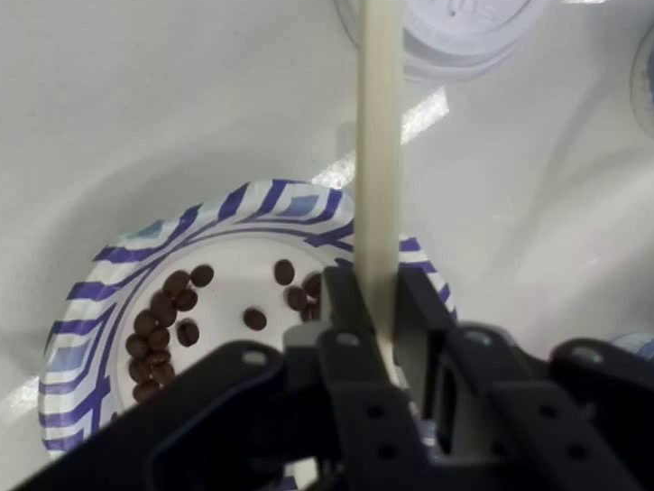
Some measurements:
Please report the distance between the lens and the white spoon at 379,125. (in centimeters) 16
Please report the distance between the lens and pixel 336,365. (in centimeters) 12
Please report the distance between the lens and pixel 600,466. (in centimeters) 9
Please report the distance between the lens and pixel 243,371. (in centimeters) 11
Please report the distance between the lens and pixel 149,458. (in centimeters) 9
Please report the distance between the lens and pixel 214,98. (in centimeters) 23
